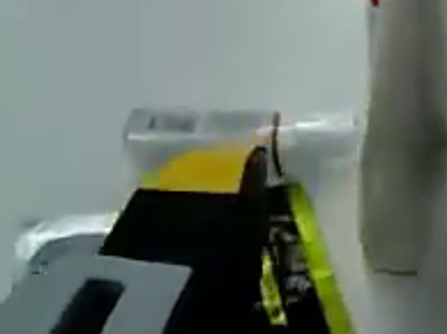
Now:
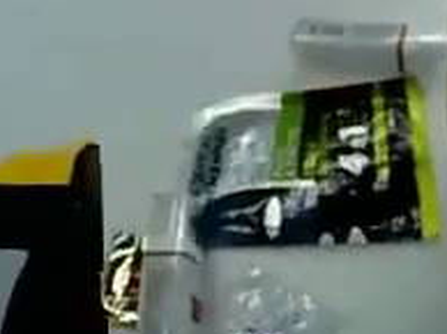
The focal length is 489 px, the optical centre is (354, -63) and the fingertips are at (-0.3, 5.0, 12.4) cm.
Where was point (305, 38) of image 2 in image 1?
[144, 136]
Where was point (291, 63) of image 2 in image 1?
[128, 170]
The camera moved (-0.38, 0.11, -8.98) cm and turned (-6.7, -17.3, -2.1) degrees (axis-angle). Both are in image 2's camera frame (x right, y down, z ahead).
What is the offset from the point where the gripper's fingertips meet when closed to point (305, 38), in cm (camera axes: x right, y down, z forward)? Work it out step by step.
In image 1: (144, 136)
Lens distortion: too large to triangulate
Depth ≈ 34.2 cm
Right of the camera = (x − centre x) × depth / focal length = (305 − 354) × 34.2 / 489 = -3.4 cm
Down from the camera = (y − centre y) × depth / focal length = (38 − (-63)) × 34.2 / 489 = 7.1 cm
From the fingertips = (right, down, depth) − fingertips = (-3.4, 7.1, 34.2) − (-0.3, 5.0, 12.4) = (-3.1, 2.1, 21.8) cm
Would closing now pinch that exact spot? no
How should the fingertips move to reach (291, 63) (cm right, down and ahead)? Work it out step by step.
In image 1: (128, 170)
Lens distortion: too large to triangulate
Depth ≈ 35.4 cm
Right of the camera ≈ -4.7 cm
Down from the camera ≈ 9.3 cm
From the fingertips = (right, down, depth) − fingertips = (-4.7, 9.3, 35.4) − (-0.3, 5.0, 12.4) = (-4.4, 4.3, 23.0) cm
Would closing now pinch that exact spot? no
